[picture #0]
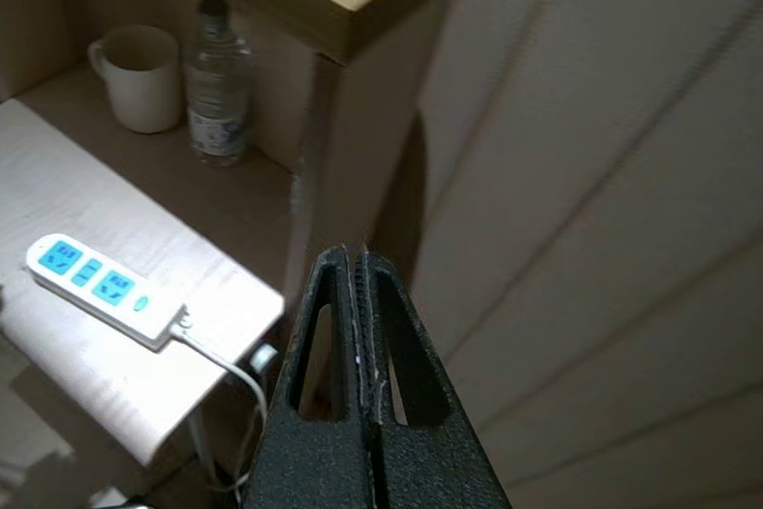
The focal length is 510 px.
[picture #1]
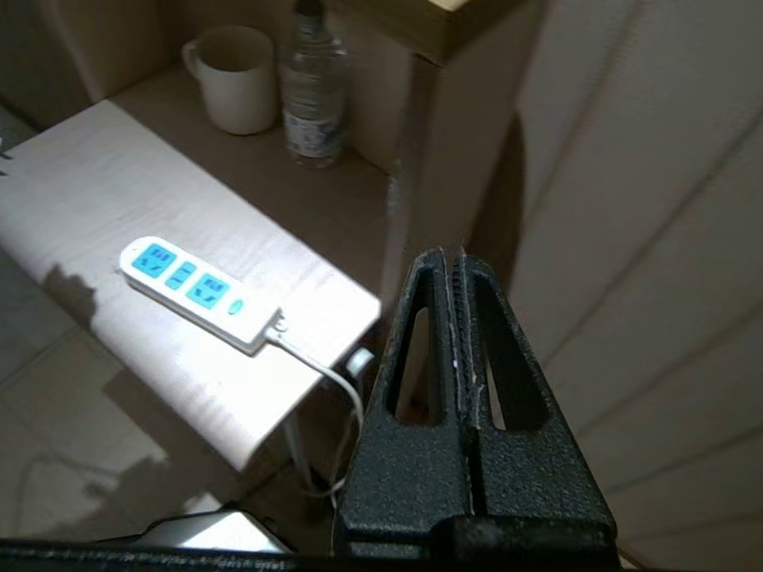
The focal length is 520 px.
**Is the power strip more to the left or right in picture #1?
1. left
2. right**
1

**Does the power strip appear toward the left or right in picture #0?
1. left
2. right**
1

